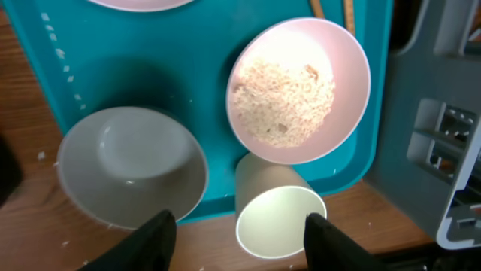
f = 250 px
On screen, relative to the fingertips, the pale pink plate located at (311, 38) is higher.
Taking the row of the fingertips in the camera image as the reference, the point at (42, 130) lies above it.
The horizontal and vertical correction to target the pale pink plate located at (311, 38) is 6.2 centimetres right and 5.5 centimetres up.
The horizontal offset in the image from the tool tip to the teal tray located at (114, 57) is 10.8 centimetres left.
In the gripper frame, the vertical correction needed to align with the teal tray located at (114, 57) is 4.1 centimetres up.
